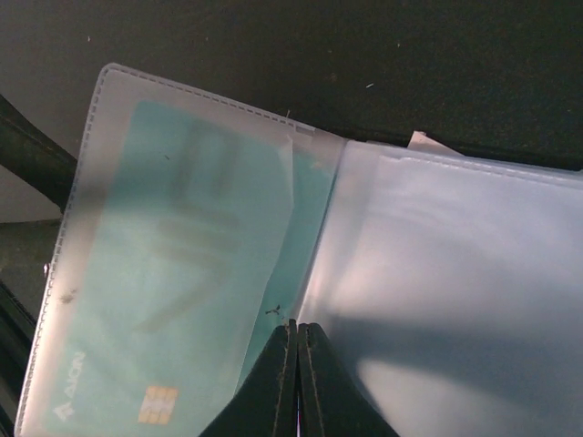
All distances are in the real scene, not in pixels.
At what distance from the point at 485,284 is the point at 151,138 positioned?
0.266ft

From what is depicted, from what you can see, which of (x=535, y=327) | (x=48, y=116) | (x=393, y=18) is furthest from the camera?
(x=48, y=116)

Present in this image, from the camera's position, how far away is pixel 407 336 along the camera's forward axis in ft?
0.271

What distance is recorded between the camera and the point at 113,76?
0.078 metres

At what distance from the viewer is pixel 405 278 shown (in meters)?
0.084

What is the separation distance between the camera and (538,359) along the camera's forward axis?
2.83 inches

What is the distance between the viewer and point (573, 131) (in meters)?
0.075

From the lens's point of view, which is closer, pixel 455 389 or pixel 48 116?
pixel 455 389

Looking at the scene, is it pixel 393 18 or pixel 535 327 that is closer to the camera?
pixel 535 327

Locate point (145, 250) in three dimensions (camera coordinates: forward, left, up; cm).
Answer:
(8.5, 3.4, -0.7)

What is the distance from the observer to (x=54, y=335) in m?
0.082

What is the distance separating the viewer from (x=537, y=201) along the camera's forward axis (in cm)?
7.4

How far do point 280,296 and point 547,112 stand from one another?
7.6 centimetres

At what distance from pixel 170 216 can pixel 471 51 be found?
83 mm

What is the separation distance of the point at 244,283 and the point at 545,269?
0.068 metres

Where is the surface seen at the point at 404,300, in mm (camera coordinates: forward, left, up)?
(83, -27, -19)

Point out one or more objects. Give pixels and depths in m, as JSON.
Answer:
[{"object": "gold chip", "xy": [160, 401], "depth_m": 0.089}, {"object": "teal credit card", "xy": [183, 263], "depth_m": 0.088}]

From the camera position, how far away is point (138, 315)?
0.283 feet
